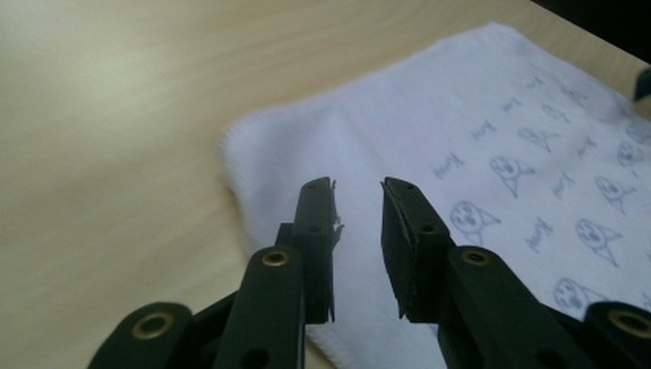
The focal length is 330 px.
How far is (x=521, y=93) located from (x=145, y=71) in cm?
28.7

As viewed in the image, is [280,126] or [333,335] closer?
[333,335]

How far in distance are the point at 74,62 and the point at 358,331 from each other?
0.202 meters

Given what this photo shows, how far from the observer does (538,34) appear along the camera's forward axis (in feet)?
1.258

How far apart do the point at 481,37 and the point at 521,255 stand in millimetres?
244

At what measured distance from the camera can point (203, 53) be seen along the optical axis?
0.699 ft

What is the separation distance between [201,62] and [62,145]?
92 mm

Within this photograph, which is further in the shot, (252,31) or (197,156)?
(252,31)

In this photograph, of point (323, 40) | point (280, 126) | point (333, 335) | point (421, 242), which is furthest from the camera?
point (323, 40)

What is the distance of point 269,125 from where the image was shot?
7.13 inches

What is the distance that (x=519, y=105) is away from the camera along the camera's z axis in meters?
0.271

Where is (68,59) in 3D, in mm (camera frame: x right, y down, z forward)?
(-142, -69, 182)

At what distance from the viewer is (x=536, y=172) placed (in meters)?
0.223

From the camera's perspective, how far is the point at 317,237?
0.250 feet

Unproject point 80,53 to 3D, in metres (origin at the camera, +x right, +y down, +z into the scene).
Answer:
(-0.138, -0.074, 0.187)

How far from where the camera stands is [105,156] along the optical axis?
0.152 metres

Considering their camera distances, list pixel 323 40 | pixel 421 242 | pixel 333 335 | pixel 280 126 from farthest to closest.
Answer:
pixel 323 40 → pixel 280 126 → pixel 333 335 → pixel 421 242

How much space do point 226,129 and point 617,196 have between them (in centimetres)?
26.0

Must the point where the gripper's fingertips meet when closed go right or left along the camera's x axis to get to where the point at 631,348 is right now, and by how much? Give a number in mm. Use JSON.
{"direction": "right", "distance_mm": 38}

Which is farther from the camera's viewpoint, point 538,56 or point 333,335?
point 538,56

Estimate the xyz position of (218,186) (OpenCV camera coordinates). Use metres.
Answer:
(-0.051, 0.001, 0.158)

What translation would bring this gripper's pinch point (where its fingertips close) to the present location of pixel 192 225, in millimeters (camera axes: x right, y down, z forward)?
(-67, 10, 30)

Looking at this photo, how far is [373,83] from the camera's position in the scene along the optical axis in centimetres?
23.9

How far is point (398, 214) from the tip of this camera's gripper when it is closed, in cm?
3.0

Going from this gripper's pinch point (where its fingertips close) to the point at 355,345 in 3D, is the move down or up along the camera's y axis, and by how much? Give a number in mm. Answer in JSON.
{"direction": "down", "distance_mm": 56}

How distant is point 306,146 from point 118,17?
154mm

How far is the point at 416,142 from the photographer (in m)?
0.214
